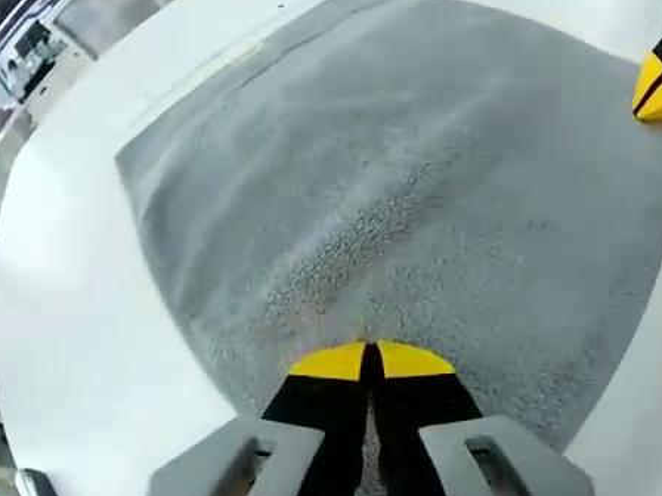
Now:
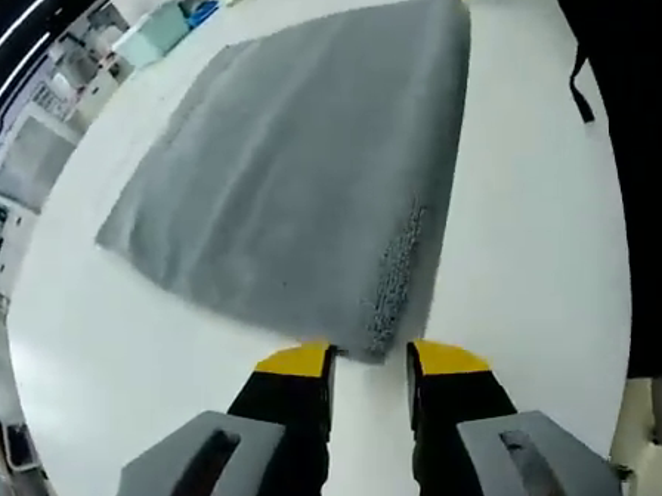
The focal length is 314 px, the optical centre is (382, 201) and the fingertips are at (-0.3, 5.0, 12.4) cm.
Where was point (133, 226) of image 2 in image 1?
[162, 182]
